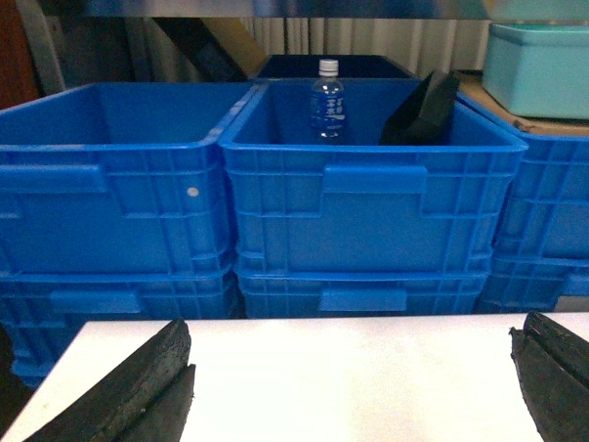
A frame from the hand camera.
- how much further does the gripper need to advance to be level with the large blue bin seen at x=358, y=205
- 31 cm
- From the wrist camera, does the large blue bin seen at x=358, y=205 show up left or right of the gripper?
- Right
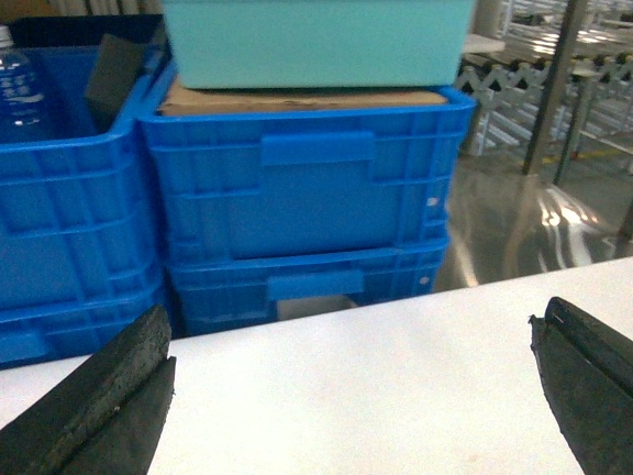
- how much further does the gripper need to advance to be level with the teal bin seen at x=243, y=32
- 40 cm
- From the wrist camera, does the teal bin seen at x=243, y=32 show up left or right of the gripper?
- Left
